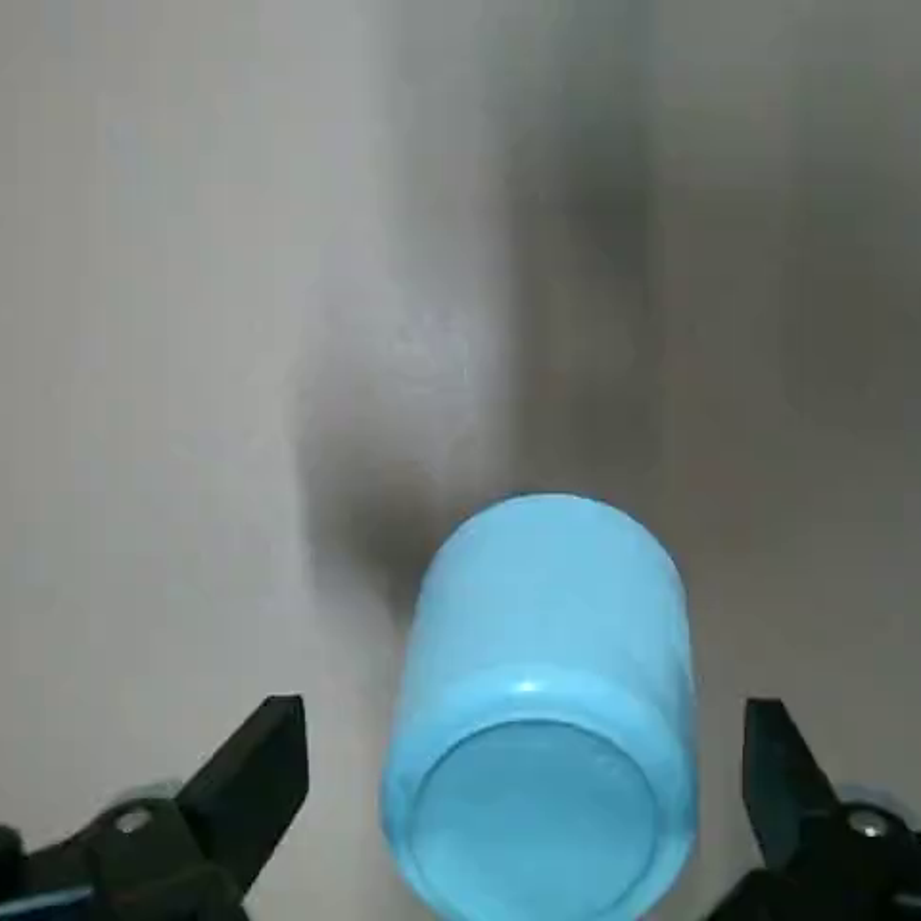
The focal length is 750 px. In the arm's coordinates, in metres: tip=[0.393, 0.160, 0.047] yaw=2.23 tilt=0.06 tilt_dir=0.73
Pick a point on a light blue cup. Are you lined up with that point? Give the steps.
Light blue cup: pixel (543, 720)
Where the gripper would land: (530, 712)
Gap right in the picture ≈ 0.004 m
Gap up in the picture ≈ 0.016 m
Picture right, in the arm's axes = (cos(yaw), sin(yaw)) = (cos(2.23), sin(2.23)) = (-0.612, 0.790)
Picture up, in the arm's axes = (-sin(yaw), cos(yaw)) = (-0.790, -0.612)
Move = gap right × picture right + gap up × picture up = 0.004 × (-0.612, 0.790) + 0.016 × (-0.790, -0.612) = (-0.015, -0.007) m
Target = tip + move = (0.393, 0.160) + (-0.015, -0.007) = (0.378, 0.153) m
Length of the move = √((-0.015)² + (-0.007)²) = 0.017 m
Lined up (within 0.02 m)? 0.017 < 0.02, so yes
